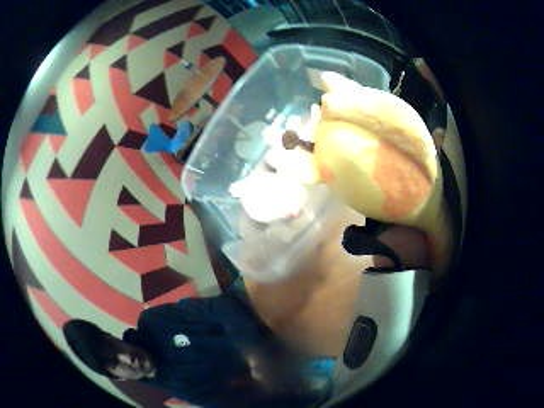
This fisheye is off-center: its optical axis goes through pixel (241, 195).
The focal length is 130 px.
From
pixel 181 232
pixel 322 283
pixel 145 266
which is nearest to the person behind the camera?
pixel 322 283

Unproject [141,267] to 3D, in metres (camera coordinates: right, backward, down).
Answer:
(-0.906, -0.917, 0.664)

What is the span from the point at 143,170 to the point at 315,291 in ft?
6.821

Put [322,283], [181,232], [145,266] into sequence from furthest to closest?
[181,232]
[145,266]
[322,283]

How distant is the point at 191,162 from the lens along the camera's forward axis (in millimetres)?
288

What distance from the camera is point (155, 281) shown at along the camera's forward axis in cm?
93.1

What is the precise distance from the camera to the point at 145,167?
5.188 feet

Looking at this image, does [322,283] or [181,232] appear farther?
[181,232]

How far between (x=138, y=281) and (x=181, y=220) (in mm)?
929

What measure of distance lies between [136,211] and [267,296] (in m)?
1.538

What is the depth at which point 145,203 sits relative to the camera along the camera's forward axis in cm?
136.4

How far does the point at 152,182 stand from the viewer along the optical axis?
5.203 feet

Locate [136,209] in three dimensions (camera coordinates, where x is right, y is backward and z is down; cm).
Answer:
(-117.4, -123.1, 16.6)

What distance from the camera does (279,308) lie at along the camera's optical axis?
0.284 meters

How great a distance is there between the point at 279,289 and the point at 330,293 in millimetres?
133

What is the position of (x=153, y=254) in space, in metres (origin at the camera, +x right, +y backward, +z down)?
(-0.877, -1.098, 0.593)

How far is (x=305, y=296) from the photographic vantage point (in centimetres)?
25.9

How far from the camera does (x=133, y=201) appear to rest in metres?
1.242

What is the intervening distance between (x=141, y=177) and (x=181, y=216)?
75.2 centimetres

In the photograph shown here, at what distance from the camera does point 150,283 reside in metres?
0.883

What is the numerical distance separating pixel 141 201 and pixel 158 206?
0.226 meters

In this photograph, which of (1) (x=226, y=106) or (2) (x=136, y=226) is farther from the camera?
(2) (x=136, y=226)
